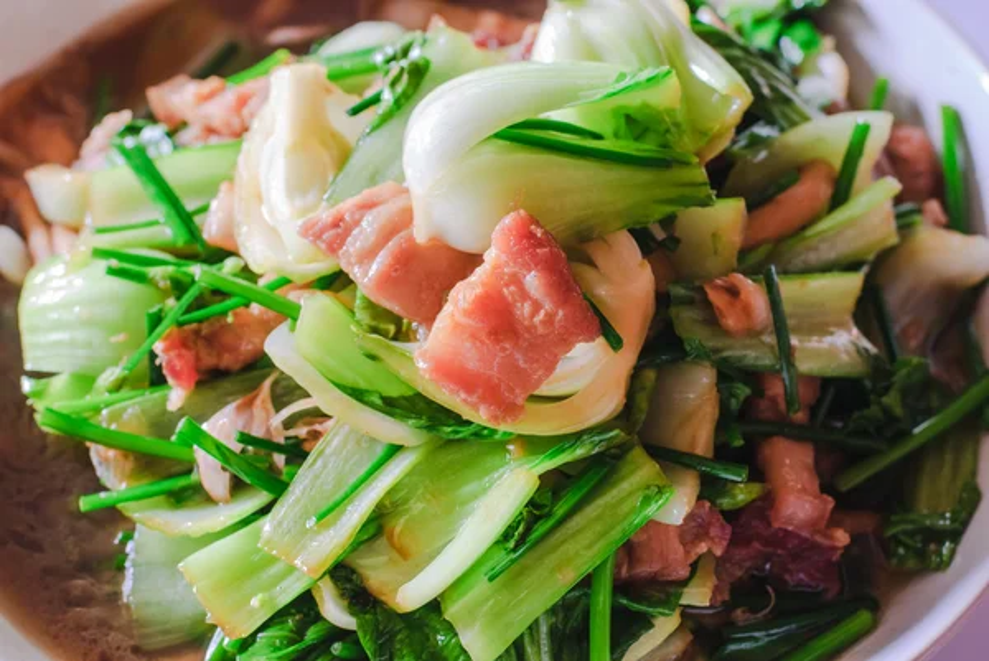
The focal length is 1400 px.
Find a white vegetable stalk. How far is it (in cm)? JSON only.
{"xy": [292, 168], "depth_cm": 29.2}
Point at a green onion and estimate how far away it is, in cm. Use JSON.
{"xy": [597, 149], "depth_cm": 26.2}
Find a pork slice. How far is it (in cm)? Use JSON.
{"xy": [508, 322], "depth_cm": 24.8}
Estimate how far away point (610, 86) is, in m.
0.267
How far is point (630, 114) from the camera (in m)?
0.271
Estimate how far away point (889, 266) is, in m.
0.330
